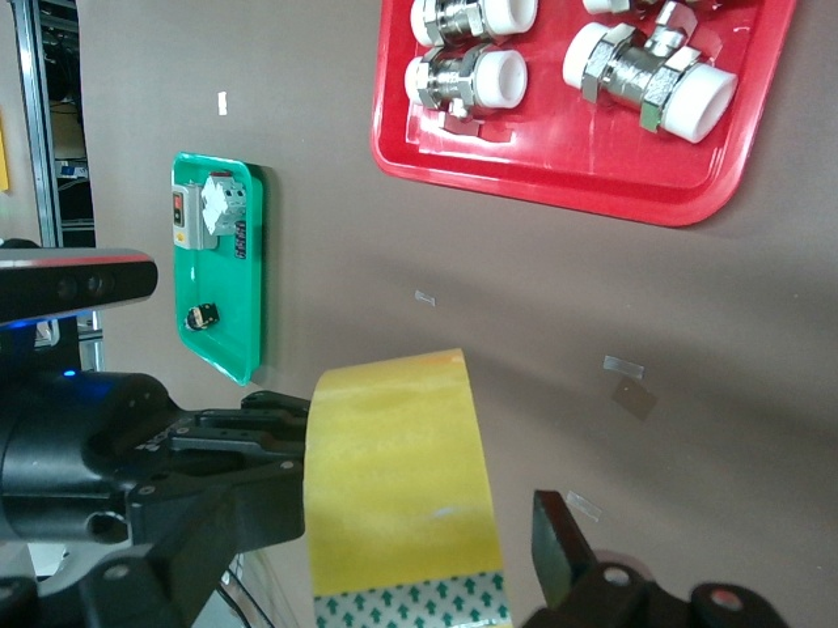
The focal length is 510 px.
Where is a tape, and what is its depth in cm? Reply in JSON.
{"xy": [400, 471], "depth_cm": 15.6}
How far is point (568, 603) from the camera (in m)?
0.095
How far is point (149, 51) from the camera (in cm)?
89.8
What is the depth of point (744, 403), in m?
0.338
